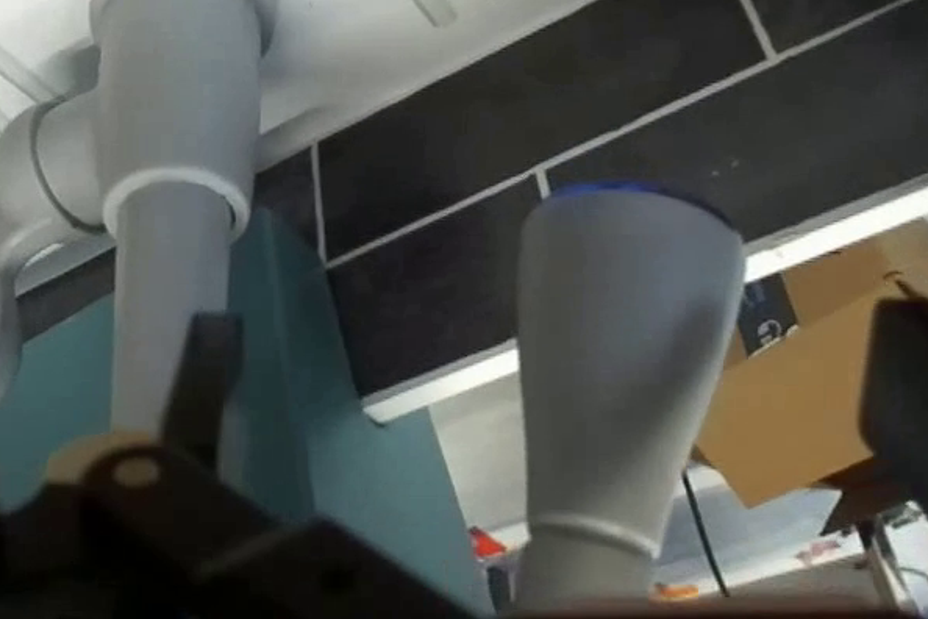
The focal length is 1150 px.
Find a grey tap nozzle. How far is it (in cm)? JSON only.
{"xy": [625, 363], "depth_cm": 18.5}
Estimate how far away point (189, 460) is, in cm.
11.6
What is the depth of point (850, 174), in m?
0.253
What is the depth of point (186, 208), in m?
0.259
